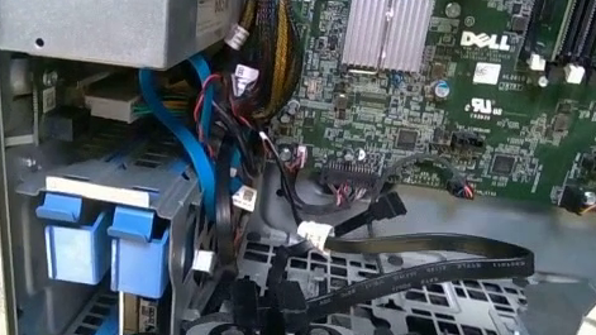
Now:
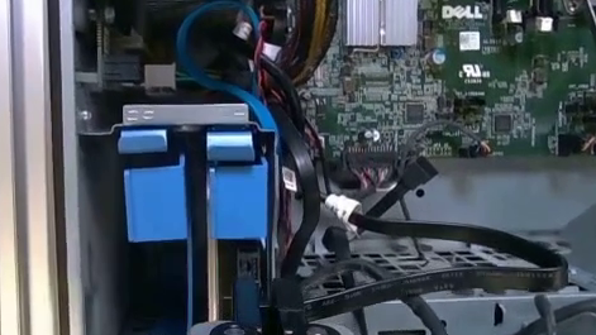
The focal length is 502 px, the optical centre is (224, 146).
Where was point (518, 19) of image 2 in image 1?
[540, 66]
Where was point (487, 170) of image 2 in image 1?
[477, 203]
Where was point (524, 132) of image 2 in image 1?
[526, 177]
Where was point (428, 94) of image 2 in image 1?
[426, 122]
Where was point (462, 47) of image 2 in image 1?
[476, 79]
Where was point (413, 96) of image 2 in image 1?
[408, 122]
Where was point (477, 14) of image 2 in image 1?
[503, 45]
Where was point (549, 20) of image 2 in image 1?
[581, 71]
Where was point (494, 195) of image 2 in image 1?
[481, 227]
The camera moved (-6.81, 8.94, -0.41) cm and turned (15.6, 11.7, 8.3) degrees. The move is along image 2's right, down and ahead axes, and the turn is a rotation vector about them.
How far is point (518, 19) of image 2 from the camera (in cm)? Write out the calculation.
Same point in image 1: (540, 66)
Lens distortion: small
Corrected for the turn = (540, 66) rotated by (-15.6, -11.7, -8.3) degrees = (404, 172)
Shift in y = 172 - 19 = 153 px
Pixels from centre = 172 - 146 = 26 px
Depth = (focal length * move down - pixels from centre * move ahead) / shift = (502 * 8.94 - 26 * (-0.41)) / 153 = (4487.88 - (-10.66)) / 153 = 4498.54 / 153 = 29.4 cm
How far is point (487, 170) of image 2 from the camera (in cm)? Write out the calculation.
Same point in image 1: (477, 203)
Lens distortion: small
Corrected for the turn = (477, 203) rotated by (-15.6, -11.7, -8.3) degrees = (384, 308)
Shift in y = 308 - 170 = 138 px
Pixels from centre = 308 - 146 = 162 px
Depth = (focal length * move down - pixels from centre * move ahead) / shift = (502 * 8.94 - 162 * (-0.41)) / 138 = (4487.88 - (-66.42)) / 138 = 4554.3 / 138 = 33.0 cm
